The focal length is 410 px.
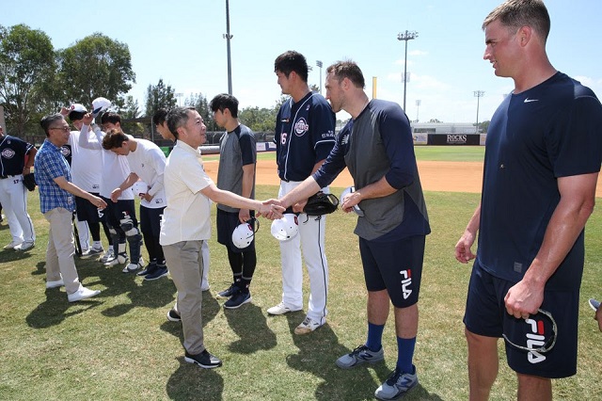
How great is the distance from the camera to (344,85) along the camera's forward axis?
10.7 ft

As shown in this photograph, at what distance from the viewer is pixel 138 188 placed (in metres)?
5.73

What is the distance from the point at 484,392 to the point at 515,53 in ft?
6.60

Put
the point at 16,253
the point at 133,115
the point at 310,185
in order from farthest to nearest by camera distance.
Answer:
the point at 133,115 → the point at 16,253 → the point at 310,185

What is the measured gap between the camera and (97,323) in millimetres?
4531

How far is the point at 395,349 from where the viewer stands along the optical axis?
3.86 meters

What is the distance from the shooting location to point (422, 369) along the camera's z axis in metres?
3.47

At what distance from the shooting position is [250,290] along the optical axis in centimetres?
541

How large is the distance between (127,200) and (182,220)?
3.22 m

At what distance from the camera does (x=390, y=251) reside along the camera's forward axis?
308cm

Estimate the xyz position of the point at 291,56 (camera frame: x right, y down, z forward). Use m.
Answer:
(-0.10, -1.48, 4.23)

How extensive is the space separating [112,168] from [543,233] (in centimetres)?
612

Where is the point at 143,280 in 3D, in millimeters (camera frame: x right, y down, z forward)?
(-2278, 1163, 5934)

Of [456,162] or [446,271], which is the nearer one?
[446,271]

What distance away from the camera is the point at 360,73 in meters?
3.28

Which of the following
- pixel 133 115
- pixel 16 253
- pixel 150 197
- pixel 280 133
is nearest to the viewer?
pixel 280 133

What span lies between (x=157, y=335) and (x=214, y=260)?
2.51 metres

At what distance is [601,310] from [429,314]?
2.64 metres

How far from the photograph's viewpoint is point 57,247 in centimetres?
512

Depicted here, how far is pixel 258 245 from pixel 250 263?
2404 millimetres

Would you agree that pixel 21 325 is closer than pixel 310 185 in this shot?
No

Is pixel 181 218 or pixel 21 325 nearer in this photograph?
pixel 181 218

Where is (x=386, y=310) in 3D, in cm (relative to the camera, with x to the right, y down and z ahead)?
(73, 94, 351)
